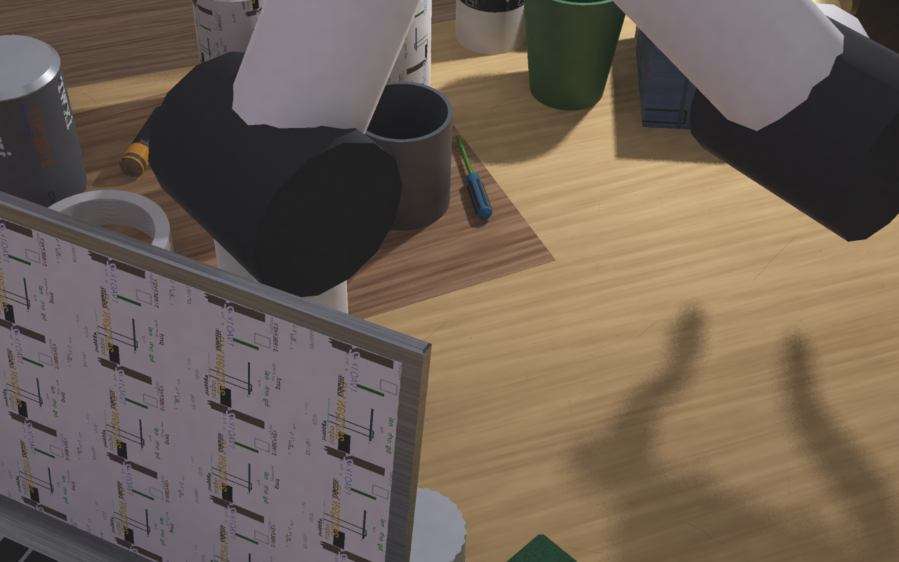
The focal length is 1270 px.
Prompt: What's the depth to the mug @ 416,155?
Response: From the viewpoint of this photo, the mug @ 416,155 is 841 millimetres away.

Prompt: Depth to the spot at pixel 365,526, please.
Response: Judging by eye, the spot at pixel 365,526 is 575 millimetres from the camera.

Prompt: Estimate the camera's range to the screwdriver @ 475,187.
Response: Along the camera's viewing axis, the screwdriver @ 475,187 is 903 millimetres out.

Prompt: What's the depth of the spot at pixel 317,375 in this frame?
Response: The picture puts the spot at pixel 317,375 at a depth of 539 millimetres.

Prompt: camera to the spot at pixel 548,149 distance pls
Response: Relative to the camera, the spot at pixel 548,149 sits at a depth of 955 millimetres.

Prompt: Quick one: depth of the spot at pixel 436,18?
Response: The distance from the camera to the spot at pixel 436,18 comes out to 2458 millimetres.

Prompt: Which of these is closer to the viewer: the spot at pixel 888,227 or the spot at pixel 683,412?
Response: In the comparison between the spot at pixel 888,227 and the spot at pixel 683,412, the closer to the camera is the spot at pixel 683,412.

